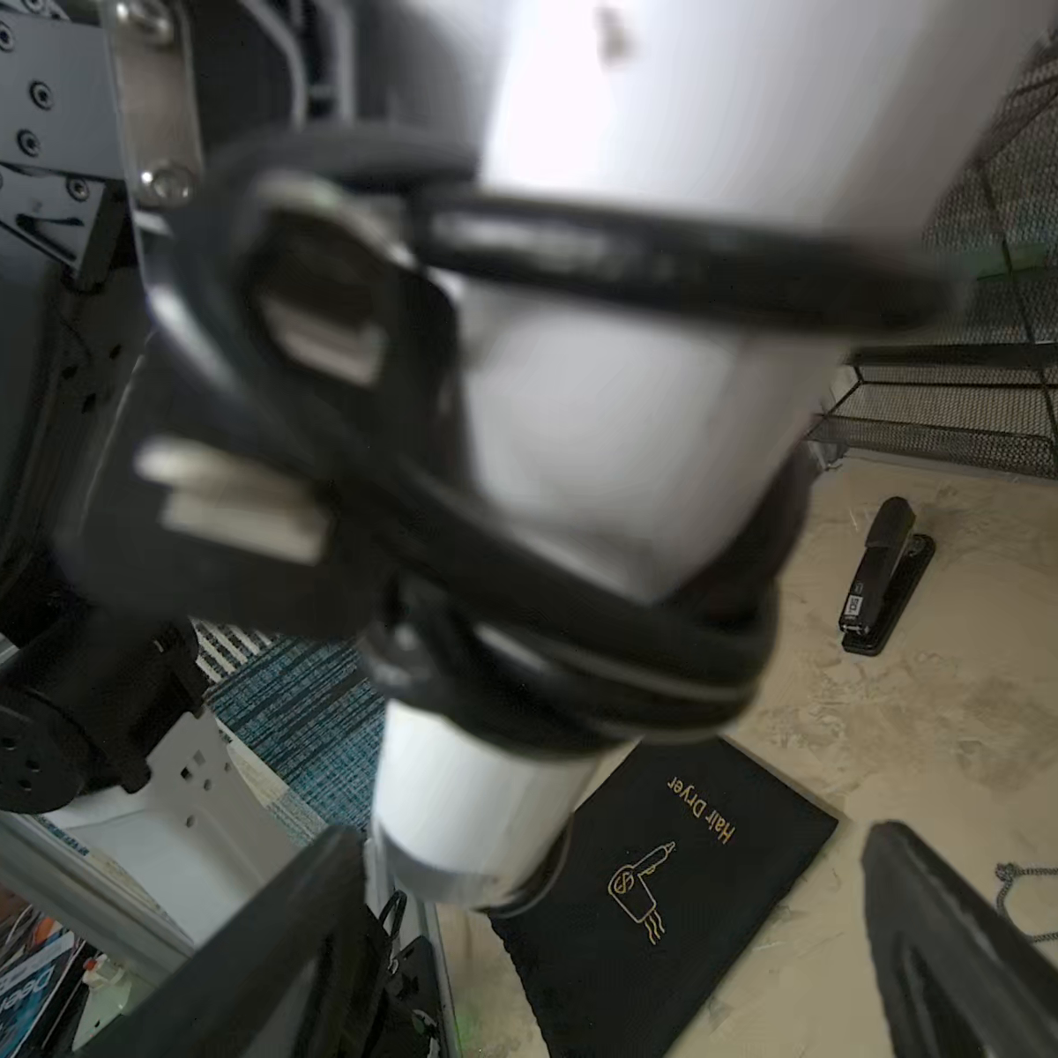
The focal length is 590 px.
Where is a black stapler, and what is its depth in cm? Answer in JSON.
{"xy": [897, 548], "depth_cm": 58.7}
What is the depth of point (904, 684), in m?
0.516
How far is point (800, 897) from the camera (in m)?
0.425
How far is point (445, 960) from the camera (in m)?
0.536
